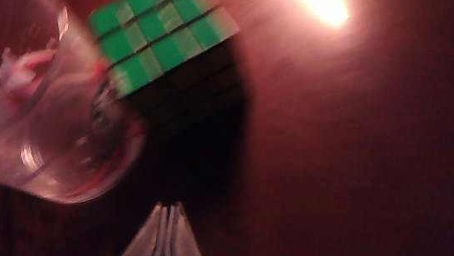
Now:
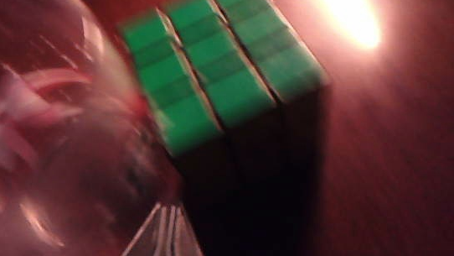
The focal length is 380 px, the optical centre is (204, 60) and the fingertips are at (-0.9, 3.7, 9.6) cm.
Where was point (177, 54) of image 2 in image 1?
[132, 34]
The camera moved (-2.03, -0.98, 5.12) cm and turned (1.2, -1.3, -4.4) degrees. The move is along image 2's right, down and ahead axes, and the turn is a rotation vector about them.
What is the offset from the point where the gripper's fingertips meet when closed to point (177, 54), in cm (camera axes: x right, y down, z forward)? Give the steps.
In image 1: (132, 34)
Lens distortion: small
Without the rotation = (132, 34) rotated by (-1.2, 1.3, 4.4) degrees = (143, 37)
Shift in x = 143 − 177 = -34 px
Pixels from centre = 143 − 204 = -61 px
Depth = (focal length × move right − pixels from centre × move ahead) ÷ shift = (380 × (-2.03) − (-61) × 5.12) ÷ (-34) = (-771.4 − (-312.32)) ÷ (-34) = -459.08 ÷ (-34) = 13.5 cm
Right of the camera = (x − centre x) × depth ÷ focal length = (177 − 204) × 13.5 ÷ 380 = -1.0 cm
Down from the camera = (y − centre y) × depth ÷ focal length = (54 − 60) × 13.5 ÷ 380 = -0.2 cm
Offset = (right, down, depth) − fingertips = (-1.0, -0.2, 13.5) − (-0.9, 3.7, 9.6) = (-0.1, -3.9, 3.9) cm
Between the fingers? no
